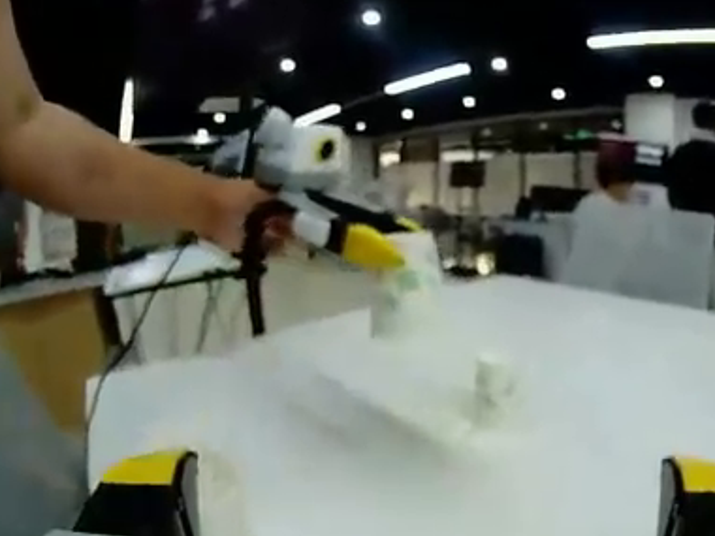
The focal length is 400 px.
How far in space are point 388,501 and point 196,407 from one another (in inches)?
11.97

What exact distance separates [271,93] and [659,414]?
5771 millimetres

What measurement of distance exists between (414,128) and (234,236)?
222.71 inches

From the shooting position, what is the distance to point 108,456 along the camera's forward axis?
36.2 cm

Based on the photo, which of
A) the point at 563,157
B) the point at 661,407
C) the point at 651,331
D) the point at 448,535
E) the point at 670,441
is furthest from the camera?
the point at 563,157

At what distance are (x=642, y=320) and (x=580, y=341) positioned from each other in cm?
23.0

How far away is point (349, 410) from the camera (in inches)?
18.89

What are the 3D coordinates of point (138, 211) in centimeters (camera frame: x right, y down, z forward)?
(-21.9, -5.6, 35.2)

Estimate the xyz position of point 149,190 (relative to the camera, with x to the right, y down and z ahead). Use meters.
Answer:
(-0.206, -0.075, 0.349)

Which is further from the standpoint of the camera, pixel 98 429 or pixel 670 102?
pixel 670 102

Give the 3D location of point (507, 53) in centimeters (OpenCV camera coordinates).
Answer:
(161.6, -250.7, 389.0)

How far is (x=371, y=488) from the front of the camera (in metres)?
0.333

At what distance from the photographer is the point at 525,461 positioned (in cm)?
34.2

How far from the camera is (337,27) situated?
3534 mm

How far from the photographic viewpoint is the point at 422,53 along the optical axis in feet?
13.574

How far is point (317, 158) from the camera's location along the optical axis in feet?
1.184

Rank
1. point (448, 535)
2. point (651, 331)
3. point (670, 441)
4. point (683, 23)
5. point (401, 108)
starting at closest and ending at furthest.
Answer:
1. point (448, 535)
2. point (670, 441)
3. point (651, 331)
4. point (683, 23)
5. point (401, 108)

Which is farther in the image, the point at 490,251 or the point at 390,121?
the point at 390,121

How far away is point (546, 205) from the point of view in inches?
184.76

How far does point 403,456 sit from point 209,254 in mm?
607

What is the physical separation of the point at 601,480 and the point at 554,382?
0.742 ft

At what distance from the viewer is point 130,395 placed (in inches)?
20.29

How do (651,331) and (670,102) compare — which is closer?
(651,331)
